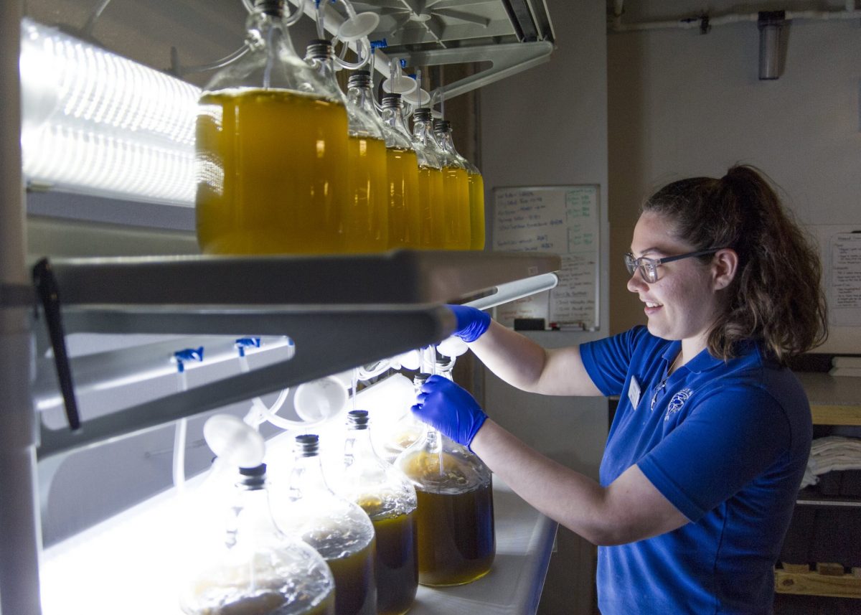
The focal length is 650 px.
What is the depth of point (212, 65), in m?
0.95
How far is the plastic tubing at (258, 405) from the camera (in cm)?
89.6
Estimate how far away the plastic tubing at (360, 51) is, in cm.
110.8
